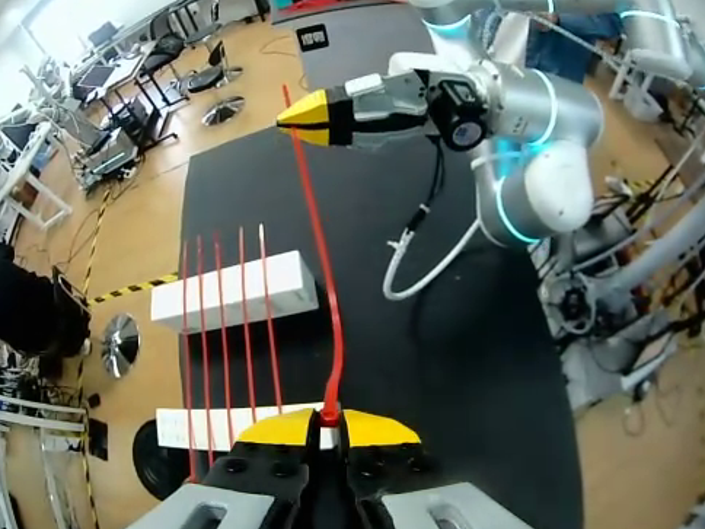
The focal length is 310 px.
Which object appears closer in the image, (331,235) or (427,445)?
(427,445)

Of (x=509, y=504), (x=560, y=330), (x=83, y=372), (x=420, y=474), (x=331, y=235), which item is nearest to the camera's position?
(x=420, y=474)

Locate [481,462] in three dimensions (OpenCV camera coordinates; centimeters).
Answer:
(21.5, 31.5, 39.2)

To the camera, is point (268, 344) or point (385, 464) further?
point (268, 344)

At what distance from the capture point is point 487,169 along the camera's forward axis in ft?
1.29

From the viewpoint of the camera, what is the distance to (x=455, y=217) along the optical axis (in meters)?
0.58

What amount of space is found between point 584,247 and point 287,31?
11.860 ft

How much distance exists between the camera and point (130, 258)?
1.64 metres

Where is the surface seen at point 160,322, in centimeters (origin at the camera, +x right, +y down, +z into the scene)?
(-32.5, 9.7, 44.6)

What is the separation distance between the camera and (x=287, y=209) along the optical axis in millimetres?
635

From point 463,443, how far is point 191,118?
9.369 feet

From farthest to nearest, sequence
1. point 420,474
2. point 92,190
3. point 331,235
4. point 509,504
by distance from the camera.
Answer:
point 92,190, point 331,235, point 509,504, point 420,474

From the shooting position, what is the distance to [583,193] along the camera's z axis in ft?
0.91

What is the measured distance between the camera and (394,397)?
1.503ft

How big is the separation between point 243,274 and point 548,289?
47.08 inches

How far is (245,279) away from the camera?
449 millimetres

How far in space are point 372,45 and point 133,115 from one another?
1887 mm

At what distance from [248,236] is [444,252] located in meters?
0.39

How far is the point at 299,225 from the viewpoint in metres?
0.61

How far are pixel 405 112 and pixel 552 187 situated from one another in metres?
0.19

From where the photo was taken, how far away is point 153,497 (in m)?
0.99

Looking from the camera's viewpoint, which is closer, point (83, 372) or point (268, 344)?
point (268, 344)

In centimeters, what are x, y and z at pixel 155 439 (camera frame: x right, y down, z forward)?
(-66.1, 58.8, 76.0)
